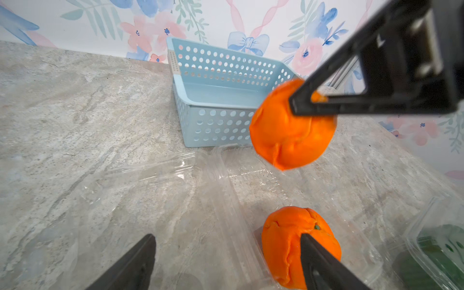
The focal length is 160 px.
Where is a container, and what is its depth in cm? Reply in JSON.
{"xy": [260, 189], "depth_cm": 24.8}
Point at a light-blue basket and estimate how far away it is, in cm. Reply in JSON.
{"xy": [224, 81], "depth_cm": 41.2}
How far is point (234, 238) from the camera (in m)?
0.192
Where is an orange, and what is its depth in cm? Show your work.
Position in the image: (290, 221)
Edge pixels: (268, 268), (324, 220)
Apparent size = √((324 - 268)² + (268 - 220)²) = 74 px
Real size ≈ 6.7 cm
Distance = focal length × real size / apparent size = 160 × 6.7 / 74 = 14.5 cm
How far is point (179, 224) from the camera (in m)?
0.185
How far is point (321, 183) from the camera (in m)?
0.300
